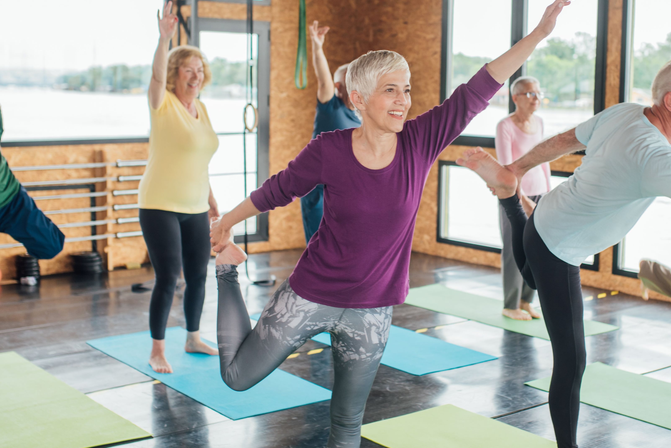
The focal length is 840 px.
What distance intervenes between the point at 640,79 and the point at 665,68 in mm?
3434

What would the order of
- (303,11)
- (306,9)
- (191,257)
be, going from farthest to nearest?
(306,9)
(303,11)
(191,257)

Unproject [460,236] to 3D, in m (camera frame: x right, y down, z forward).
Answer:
(1.09, 0.11, 7.31)

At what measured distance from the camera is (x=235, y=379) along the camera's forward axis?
2405 mm

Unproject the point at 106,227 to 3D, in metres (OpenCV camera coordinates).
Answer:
(-1.78, 0.02, 6.73)

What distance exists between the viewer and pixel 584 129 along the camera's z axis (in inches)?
105

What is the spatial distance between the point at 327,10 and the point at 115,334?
156 inches

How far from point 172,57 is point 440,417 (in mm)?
2017

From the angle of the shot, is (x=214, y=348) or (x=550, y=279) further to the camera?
(x=214, y=348)

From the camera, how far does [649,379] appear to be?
4.03 meters

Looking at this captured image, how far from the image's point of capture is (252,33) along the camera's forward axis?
6802 mm

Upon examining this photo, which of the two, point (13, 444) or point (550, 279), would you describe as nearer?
point (550, 279)

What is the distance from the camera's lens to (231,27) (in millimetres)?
7205

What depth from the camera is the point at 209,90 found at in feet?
23.9

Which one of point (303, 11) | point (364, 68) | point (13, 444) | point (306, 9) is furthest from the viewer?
point (306, 9)

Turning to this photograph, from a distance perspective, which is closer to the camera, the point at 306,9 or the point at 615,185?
the point at 615,185

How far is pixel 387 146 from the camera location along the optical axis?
7.34 feet

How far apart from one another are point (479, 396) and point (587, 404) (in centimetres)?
48

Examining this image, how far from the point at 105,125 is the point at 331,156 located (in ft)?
16.0

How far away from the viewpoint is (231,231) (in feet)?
7.81

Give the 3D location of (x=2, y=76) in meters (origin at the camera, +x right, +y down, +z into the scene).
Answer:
(-2.42, -1.08, 6.31)

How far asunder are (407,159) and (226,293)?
2.13 feet

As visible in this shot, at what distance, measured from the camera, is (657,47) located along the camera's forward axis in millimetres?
5643
